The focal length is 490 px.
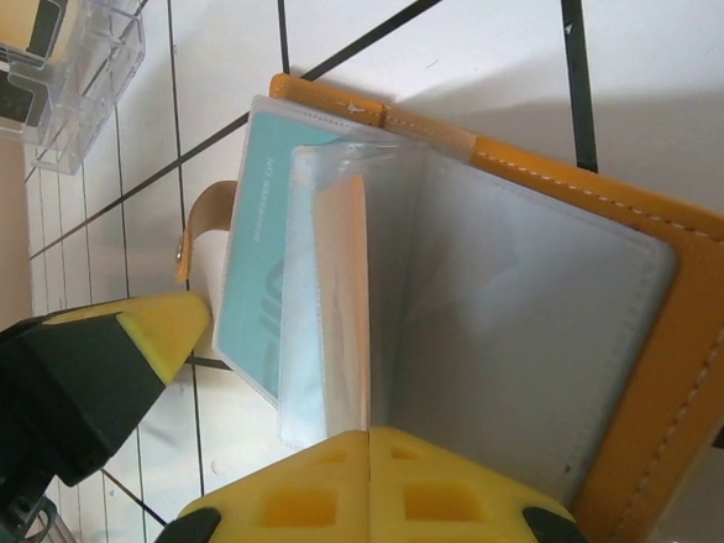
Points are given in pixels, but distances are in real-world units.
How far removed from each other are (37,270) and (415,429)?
0.622 metres

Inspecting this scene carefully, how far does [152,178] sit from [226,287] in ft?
0.452

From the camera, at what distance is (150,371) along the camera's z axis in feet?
0.641

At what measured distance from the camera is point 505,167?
0.101m

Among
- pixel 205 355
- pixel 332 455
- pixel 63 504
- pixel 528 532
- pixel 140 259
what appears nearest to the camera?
pixel 528 532

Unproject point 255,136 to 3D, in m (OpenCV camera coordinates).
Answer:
(-0.034, -0.043, 0.155)

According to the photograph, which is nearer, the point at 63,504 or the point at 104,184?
the point at 104,184

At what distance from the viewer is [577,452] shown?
3.47 inches

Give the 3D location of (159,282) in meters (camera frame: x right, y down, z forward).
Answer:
(-0.114, 0.006, 0.273)

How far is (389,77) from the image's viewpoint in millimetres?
134

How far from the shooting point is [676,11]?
3.27 inches

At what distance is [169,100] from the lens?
0.825ft

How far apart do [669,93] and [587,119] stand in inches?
0.55

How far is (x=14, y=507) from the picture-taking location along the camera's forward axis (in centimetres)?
16.9

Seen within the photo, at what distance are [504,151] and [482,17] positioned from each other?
0.034 m

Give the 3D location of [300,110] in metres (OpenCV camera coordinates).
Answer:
(-0.018, -0.046, 0.141)

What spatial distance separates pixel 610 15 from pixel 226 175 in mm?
156

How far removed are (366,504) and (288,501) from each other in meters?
0.013

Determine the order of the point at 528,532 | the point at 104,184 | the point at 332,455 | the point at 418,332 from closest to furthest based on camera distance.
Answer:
1. the point at 528,532
2. the point at 332,455
3. the point at 418,332
4. the point at 104,184

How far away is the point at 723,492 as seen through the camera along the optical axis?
8.0 centimetres

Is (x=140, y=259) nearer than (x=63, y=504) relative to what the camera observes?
Yes

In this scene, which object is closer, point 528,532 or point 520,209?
point 528,532

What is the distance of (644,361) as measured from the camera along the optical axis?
0.081m
